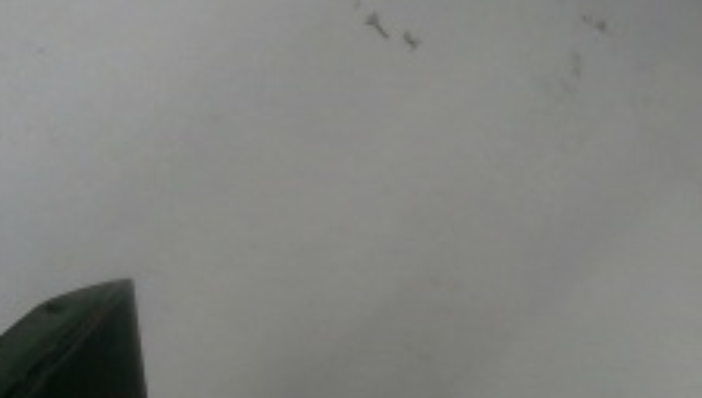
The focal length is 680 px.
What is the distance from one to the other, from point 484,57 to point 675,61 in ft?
0.203

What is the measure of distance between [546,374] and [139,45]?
0.150 meters

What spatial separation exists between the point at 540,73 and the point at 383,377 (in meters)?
0.101

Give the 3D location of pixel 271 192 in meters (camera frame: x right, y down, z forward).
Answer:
(-0.022, -0.001, 0.193)

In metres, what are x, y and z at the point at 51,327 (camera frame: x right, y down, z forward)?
(-0.037, 0.016, 0.083)

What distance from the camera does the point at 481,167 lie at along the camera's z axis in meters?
0.202

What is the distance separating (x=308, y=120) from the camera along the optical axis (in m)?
0.196

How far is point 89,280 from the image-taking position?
185 mm

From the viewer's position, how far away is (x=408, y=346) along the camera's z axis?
0.194m

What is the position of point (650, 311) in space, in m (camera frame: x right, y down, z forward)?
(0.092, 0.035, 0.205)

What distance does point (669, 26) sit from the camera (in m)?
0.213

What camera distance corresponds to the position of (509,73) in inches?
8.08

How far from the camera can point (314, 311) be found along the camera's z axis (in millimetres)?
192

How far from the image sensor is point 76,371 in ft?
0.257

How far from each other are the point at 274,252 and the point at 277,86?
0.047 m

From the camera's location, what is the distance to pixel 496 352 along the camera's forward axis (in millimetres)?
197

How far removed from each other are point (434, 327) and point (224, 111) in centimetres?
8.6

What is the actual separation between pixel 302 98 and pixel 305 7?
0.082 feet
